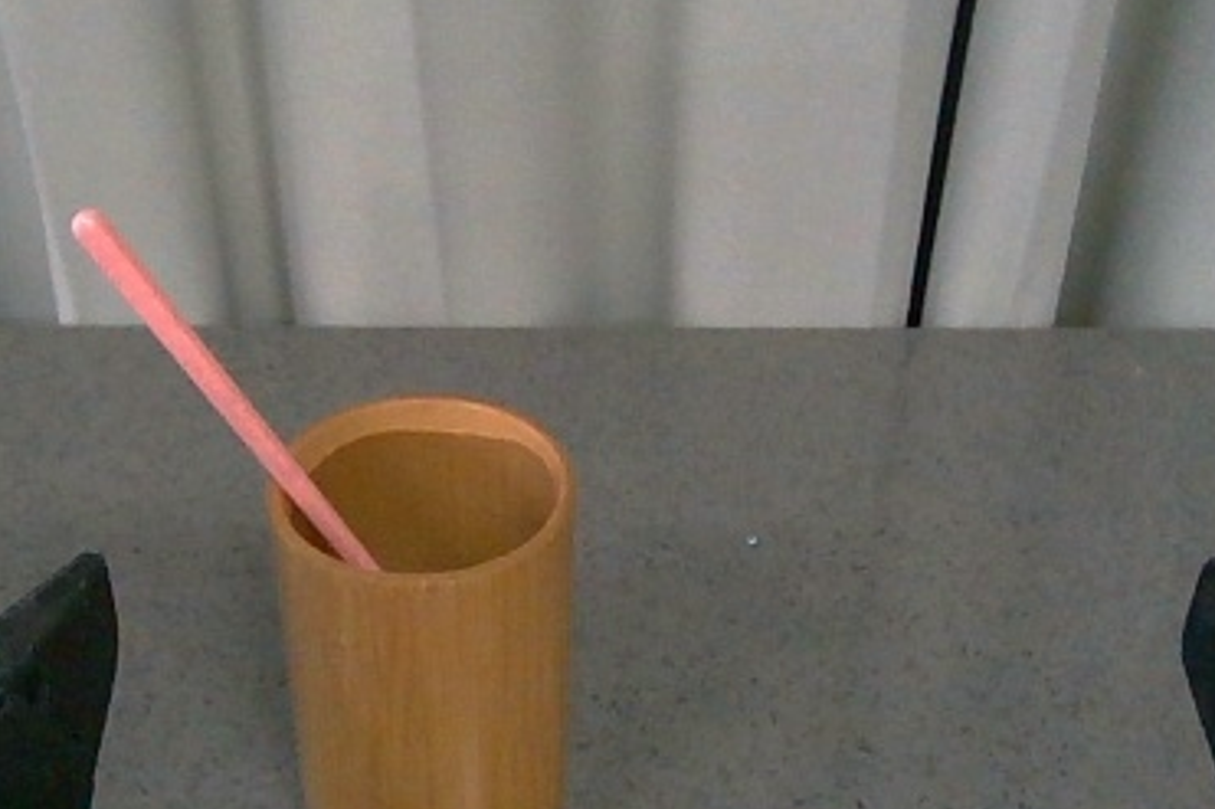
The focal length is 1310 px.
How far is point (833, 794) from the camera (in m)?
0.412
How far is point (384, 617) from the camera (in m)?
0.317
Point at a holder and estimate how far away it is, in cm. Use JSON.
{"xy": [424, 666], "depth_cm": 32.4}
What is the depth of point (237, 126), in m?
0.649
